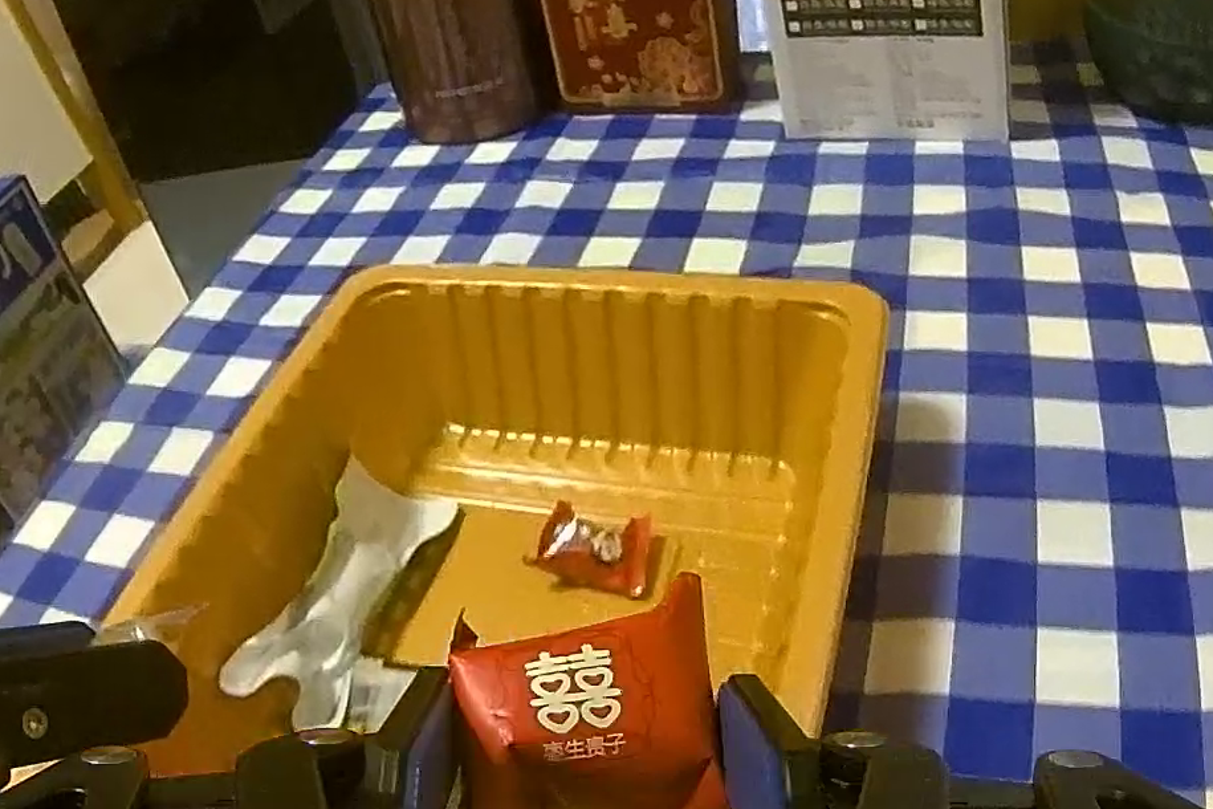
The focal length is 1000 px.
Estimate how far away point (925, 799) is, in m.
0.082
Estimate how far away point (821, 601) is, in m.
0.251
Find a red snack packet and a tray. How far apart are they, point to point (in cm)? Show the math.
Red snack packet: pixel (587, 555), depth ≈ 34.1 cm
Tray: pixel (720, 405), depth ≈ 37.6 cm
Difference across the image ≈ 7.4 cm
Depth difference = 37.6 − 34.1 = 3.5 cm
Straight-line distance = √(difference across the image² + depth difference²) = √(7.4² + 3.5²) = 8.2 cm
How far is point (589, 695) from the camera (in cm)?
13.6
